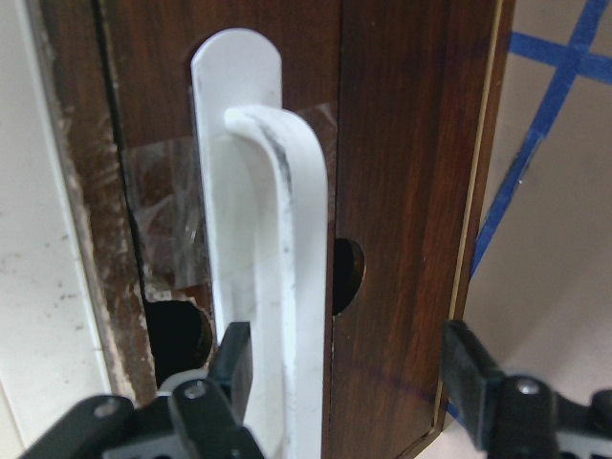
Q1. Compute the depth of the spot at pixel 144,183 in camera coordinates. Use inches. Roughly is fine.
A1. 5 inches

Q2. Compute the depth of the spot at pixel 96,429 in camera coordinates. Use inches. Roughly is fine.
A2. 4 inches

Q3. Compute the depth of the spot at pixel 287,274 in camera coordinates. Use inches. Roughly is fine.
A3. 5 inches

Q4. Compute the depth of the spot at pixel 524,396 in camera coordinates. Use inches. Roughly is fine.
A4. 4 inches

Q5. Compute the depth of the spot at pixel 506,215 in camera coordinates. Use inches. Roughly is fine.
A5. 10 inches

